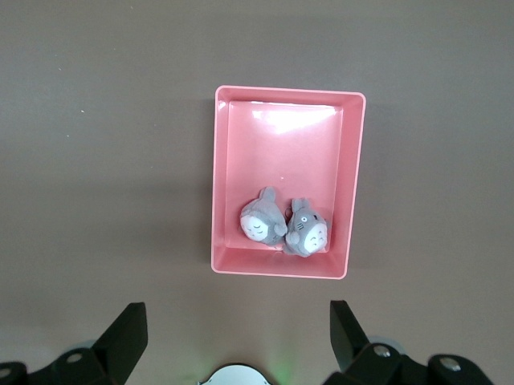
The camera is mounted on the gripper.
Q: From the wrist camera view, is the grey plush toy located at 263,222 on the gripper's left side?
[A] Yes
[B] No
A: [B]
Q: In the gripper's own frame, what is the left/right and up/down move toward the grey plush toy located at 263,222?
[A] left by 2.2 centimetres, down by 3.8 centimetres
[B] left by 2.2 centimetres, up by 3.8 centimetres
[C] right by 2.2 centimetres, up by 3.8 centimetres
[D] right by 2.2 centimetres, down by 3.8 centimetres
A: [D]
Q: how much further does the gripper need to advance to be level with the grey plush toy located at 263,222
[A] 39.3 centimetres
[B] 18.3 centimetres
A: [A]
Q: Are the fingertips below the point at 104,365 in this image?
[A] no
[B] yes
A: [A]
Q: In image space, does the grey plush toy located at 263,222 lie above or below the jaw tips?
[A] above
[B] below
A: [A]
